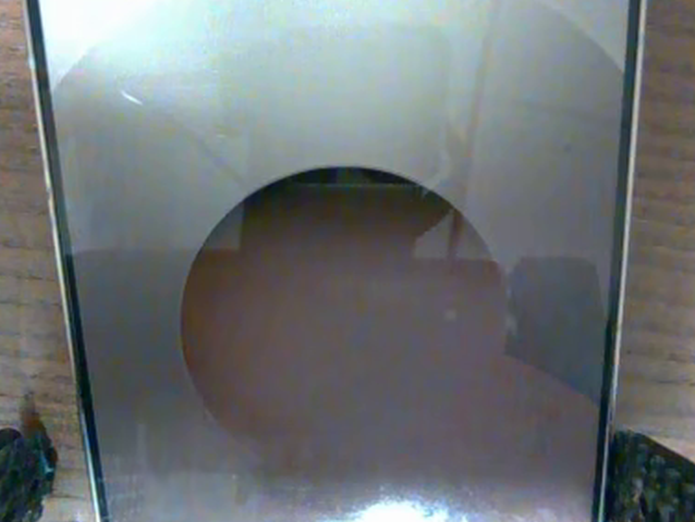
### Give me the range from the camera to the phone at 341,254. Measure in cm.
8.6 centimeters

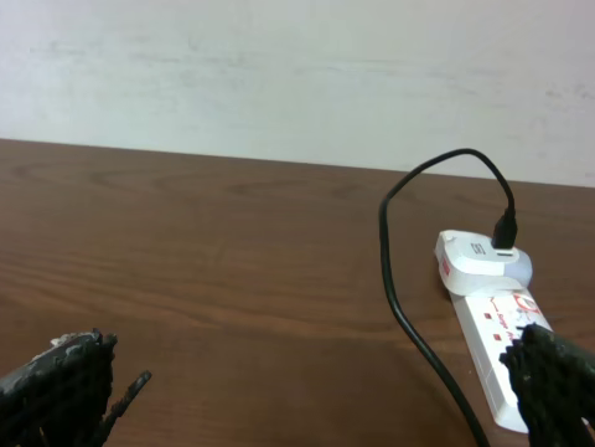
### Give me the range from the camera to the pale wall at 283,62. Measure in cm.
54.1 centimeters

